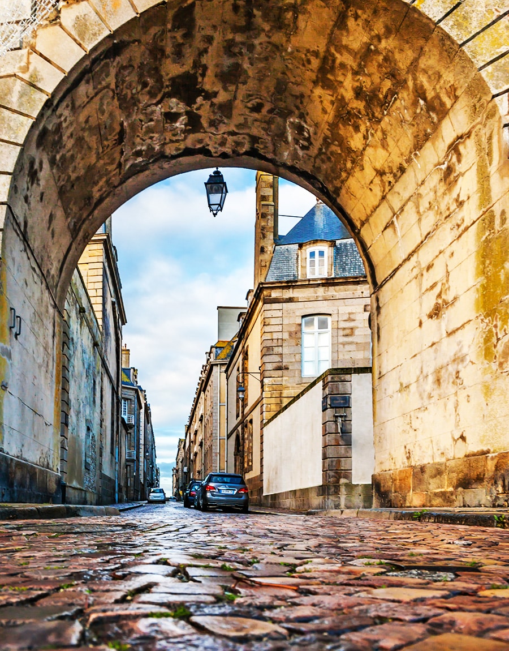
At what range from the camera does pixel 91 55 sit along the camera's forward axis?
26.5 feet

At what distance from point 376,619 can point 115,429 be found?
3002cm

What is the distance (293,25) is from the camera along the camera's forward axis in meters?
8.79

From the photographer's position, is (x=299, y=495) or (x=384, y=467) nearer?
(x=384, y=467)

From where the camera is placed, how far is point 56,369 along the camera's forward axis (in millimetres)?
11656

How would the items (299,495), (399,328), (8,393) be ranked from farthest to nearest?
(299,495)
(399,328)
(8,393)

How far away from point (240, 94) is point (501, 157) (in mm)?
4559

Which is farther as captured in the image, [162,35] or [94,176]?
[94,176]

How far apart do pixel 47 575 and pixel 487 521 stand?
4.30 m

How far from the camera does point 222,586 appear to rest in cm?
235

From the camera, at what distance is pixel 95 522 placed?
7355 millimetres

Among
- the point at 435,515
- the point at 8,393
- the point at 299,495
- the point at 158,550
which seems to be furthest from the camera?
the point at 299,495

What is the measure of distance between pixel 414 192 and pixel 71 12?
475 cm

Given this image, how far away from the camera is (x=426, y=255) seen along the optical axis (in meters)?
8.92

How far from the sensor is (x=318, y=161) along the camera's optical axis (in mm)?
11180

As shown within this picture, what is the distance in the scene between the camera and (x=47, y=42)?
7984 mm

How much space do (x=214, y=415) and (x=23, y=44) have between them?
38.5 metres

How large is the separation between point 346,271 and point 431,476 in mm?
16810

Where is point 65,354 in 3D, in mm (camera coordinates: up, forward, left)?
(-588, 14023, 3807)

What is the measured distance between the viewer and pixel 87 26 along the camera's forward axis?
8.05 meters

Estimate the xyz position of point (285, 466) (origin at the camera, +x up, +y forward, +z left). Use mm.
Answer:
(-4170, 20531, -911)

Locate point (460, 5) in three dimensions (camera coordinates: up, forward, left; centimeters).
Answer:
(348, 757, -224)

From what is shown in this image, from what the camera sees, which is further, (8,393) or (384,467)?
(384,467)
